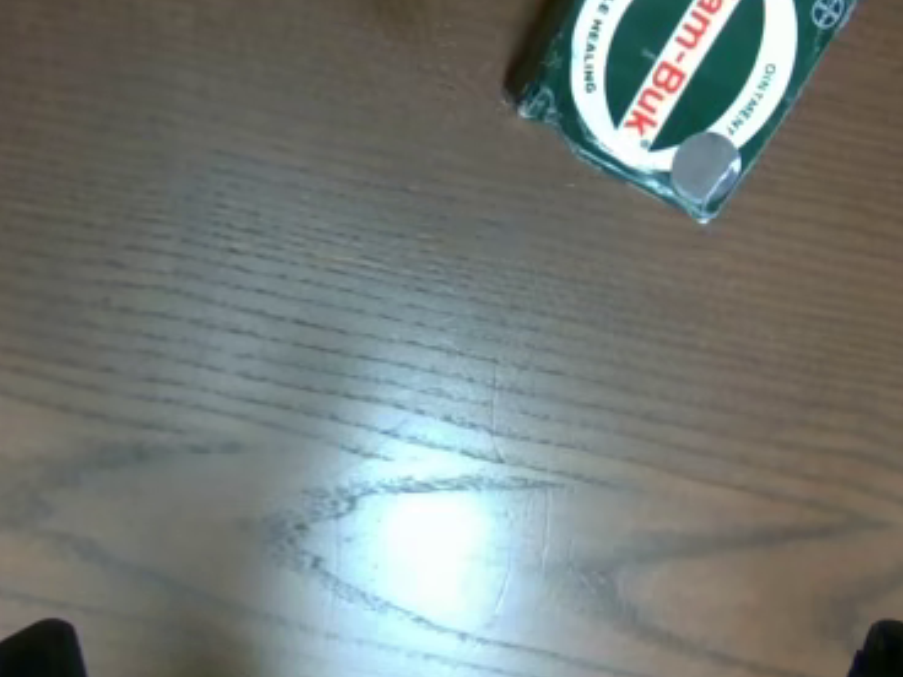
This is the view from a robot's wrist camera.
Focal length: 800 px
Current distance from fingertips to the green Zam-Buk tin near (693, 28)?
6.3 in.
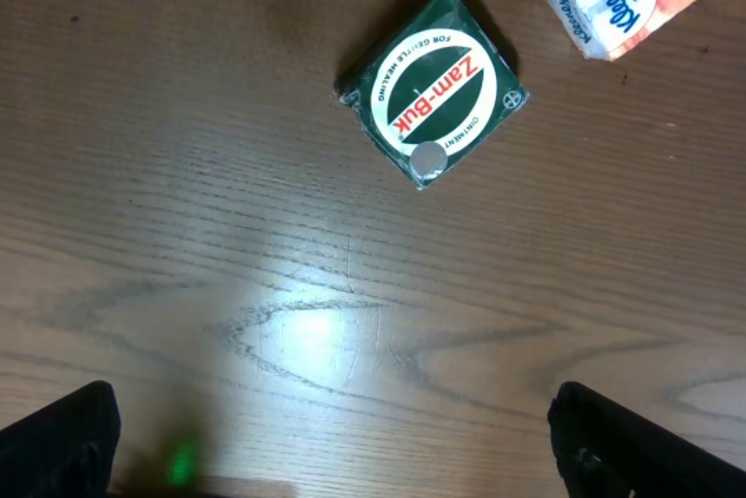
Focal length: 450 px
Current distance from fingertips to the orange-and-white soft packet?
7.7 in.
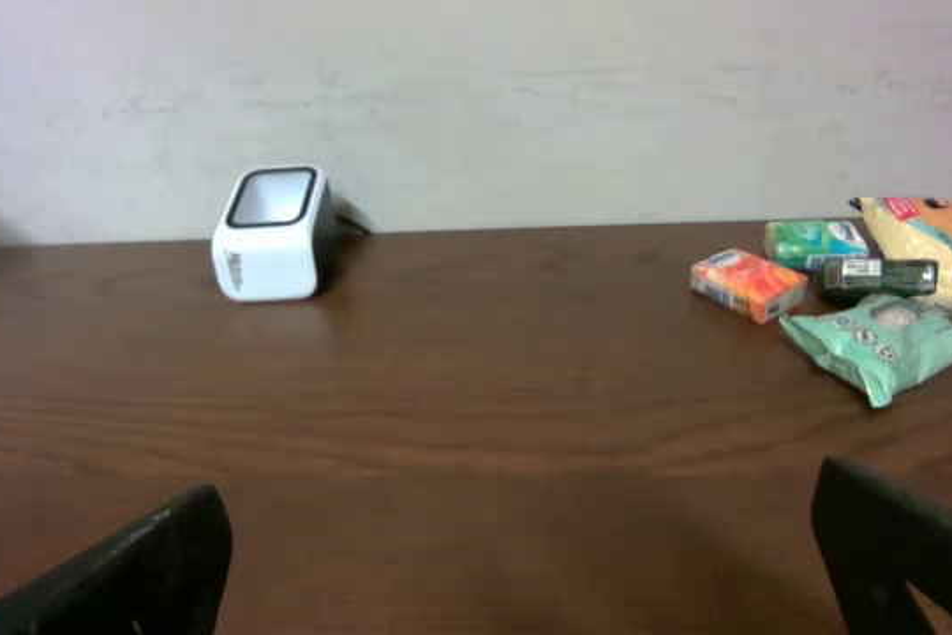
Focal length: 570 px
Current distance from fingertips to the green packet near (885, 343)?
13.8 in.
